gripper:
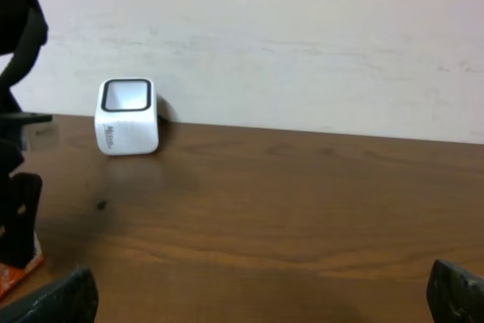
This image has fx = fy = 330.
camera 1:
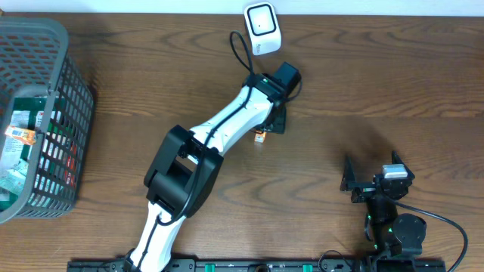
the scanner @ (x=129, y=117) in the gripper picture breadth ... 89 millimeters
